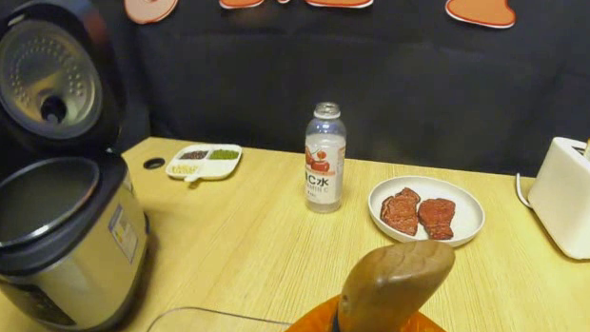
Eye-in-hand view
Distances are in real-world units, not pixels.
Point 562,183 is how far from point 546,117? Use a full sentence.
The segment joining point 546,117 and point 562,183 has a length of 28.8 cm.
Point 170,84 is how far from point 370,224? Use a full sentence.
The segment joining point 370,224 and point 170,84 has a length of 71.7 cm.
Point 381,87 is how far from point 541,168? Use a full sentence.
The segment joining point 541,168 and point 381,87 has a length of 40.7 cm.
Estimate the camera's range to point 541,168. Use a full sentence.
Along the camera's viewing axis, point 541,168 is 45.3 cm out.
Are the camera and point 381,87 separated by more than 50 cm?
yep
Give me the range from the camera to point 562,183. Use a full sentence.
The range from the camera to point 562,183 is 37.3 cm.
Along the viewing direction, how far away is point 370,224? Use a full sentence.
Point 370,224 has a depth from the camera of 48.8 cm.
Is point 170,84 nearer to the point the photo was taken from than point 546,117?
nope
